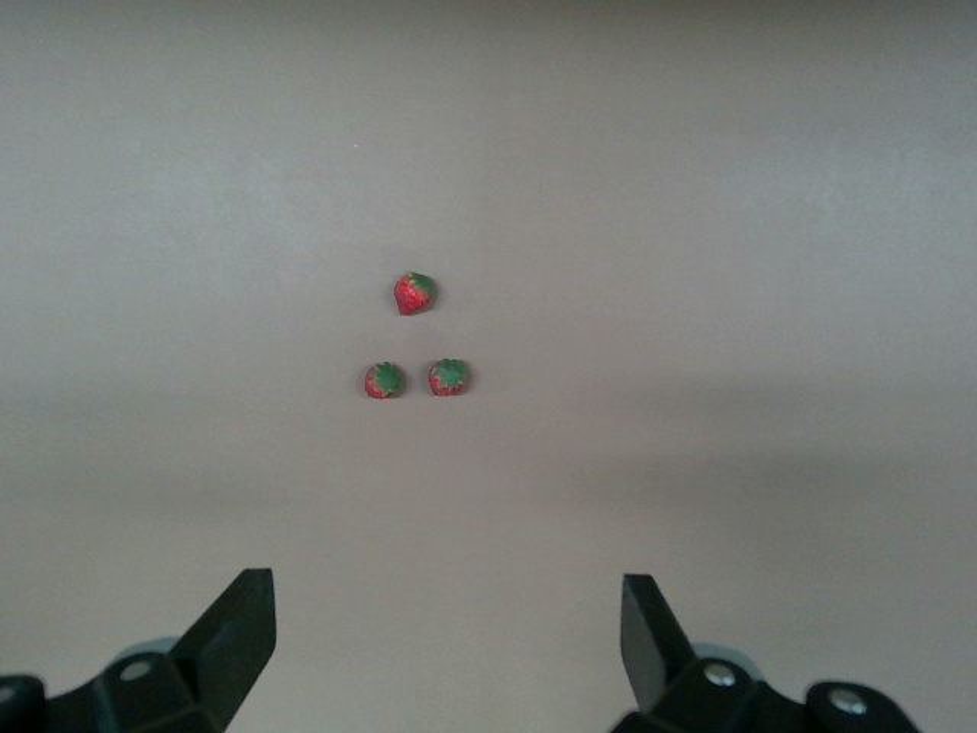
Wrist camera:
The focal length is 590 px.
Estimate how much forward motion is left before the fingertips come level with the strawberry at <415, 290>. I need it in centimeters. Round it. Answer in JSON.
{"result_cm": 35}
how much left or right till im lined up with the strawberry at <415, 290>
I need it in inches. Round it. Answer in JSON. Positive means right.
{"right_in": -2}
